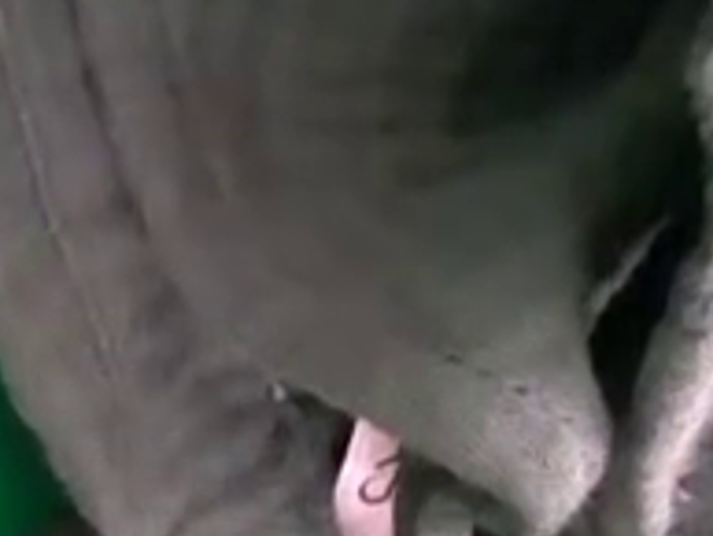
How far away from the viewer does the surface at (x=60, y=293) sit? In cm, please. 10.0 centimeters
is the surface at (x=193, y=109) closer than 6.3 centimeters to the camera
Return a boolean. False
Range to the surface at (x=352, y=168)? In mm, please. 105 millimeters
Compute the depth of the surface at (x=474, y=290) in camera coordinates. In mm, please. 101 millimeters
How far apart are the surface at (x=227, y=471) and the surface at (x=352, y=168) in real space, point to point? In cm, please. 3.1 centimeters
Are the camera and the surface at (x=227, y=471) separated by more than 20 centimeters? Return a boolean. False
